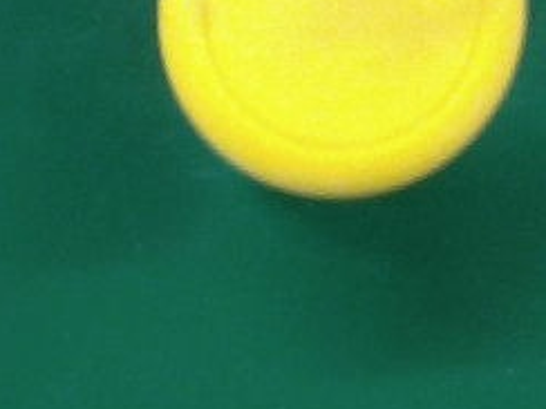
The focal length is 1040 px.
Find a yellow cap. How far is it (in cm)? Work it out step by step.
Pixel: (343, 5)
Edges: (157, 11), (526, 11)
Span in the image = 526 - 157 = 369 px
Actual span: about 5.1 cm
Depth = focal length * actual span / span in the image = 1040 * 5.1 / 369 = 14.4 cm
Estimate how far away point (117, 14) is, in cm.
17.8
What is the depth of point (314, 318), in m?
0.185
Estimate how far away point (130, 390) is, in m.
0.186
